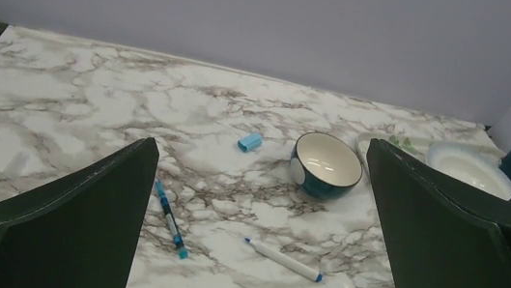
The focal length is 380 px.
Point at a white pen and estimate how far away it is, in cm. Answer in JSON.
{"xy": [276, 256], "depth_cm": 49.3}
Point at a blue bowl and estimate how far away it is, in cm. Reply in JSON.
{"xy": [326, 167], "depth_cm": 63.1}
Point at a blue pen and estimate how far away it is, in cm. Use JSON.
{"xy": [177, 240], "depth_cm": 46.2}
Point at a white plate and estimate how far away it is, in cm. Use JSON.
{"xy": [465, 165], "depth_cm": 77.1}
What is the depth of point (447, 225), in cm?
8.2
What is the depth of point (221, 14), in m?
0.73
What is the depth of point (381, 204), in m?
0.14
